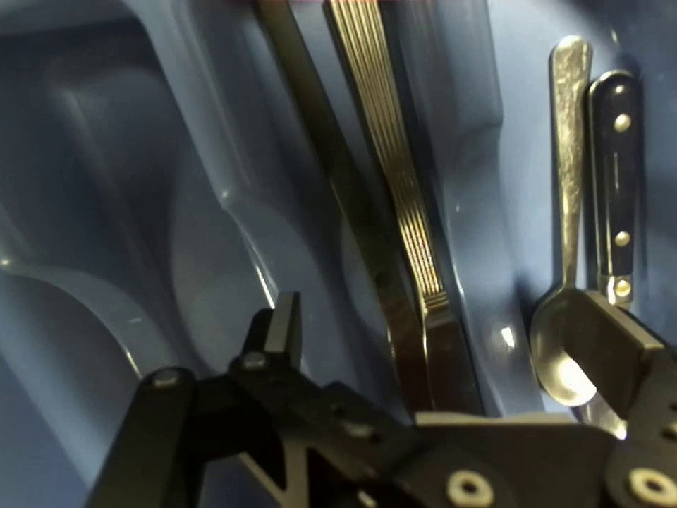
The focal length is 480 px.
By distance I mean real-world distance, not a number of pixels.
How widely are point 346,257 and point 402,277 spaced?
2.3 cm

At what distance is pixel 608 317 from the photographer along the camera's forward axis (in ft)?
0.445

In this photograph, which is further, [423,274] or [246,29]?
[423,274]

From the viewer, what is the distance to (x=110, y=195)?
0.568 ft

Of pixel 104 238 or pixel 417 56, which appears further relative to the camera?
pixel 104 238

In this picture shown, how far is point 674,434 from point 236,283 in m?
0.146

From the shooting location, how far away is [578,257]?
18.5 cm

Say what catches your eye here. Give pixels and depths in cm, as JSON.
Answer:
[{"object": "dark riveted handle", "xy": [616, 177], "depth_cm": 16.6}, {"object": "small spoon", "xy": [570, 177], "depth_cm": 17.3}]

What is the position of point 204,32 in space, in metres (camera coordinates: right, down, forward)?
(-0.034, -0.056, 0.123)

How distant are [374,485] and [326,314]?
0.375 feet

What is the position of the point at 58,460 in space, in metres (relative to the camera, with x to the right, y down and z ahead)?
(-0.123, 0.091, 0.212)

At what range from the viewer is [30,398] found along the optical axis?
8.09 inches

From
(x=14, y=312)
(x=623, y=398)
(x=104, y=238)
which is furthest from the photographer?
(x=14, y=312)

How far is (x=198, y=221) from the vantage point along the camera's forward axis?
180 mm

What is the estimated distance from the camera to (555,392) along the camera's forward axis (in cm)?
19.3

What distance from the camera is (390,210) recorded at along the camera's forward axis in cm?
17.5

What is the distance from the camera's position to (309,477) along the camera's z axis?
0.301 ft

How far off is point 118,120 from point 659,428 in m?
0.172
